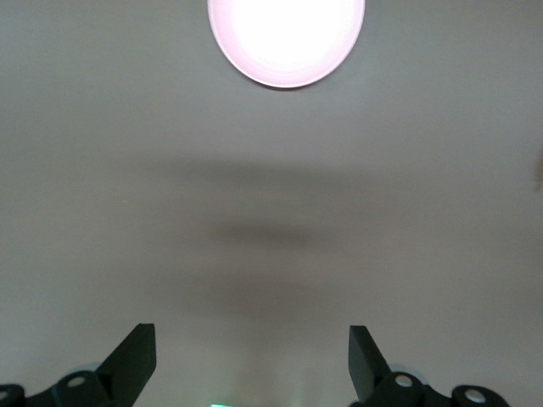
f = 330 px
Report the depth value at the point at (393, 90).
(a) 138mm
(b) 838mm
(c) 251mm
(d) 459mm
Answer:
(d) 459mm
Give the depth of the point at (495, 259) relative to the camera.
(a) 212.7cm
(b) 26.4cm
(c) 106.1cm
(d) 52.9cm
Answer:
(d) 52.9cm
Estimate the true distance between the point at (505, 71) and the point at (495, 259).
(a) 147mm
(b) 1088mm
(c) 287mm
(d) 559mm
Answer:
(c) 287mm
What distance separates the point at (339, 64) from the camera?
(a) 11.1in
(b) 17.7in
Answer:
(b) 17.7in
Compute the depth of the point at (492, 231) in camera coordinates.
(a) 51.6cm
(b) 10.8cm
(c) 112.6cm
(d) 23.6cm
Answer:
(a) 51.6cm
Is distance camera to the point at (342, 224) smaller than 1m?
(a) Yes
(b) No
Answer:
(a) Yes
